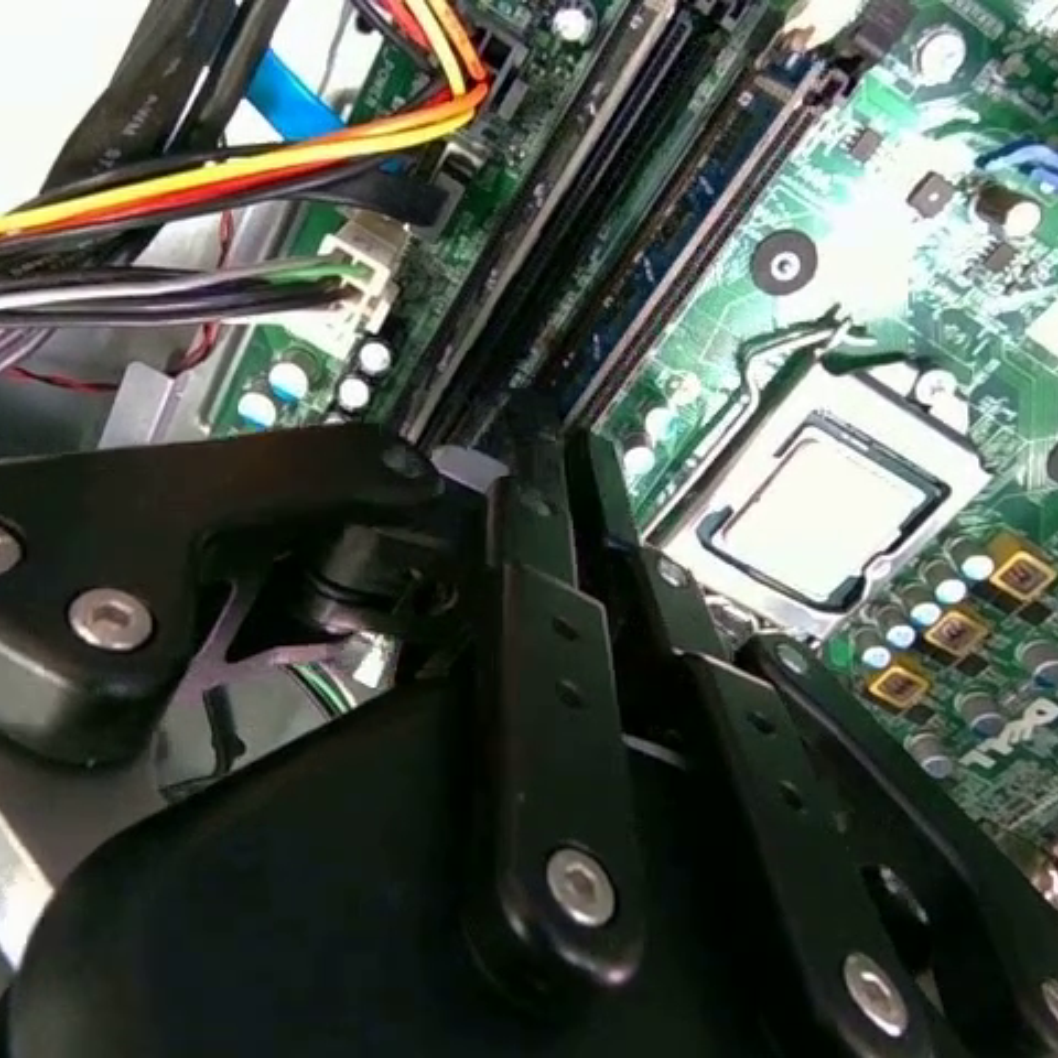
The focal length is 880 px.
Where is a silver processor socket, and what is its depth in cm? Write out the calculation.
Position in the image: (840, 474)
Endpoints: (753, 611), (893, 391)
Size in the image = sqrt((893 - 753)^2 + (611 - 391)^2) = 261 px
True size: about 5.5 cm
Depth = focal length * true size / size in the image = 880 * 5.5 / 261 = 18.5 cm
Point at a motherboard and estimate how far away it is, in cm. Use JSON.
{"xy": [849, 258], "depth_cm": 15.7}
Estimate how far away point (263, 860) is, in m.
0.06
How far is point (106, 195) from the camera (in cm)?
11.0
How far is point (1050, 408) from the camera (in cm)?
16.9
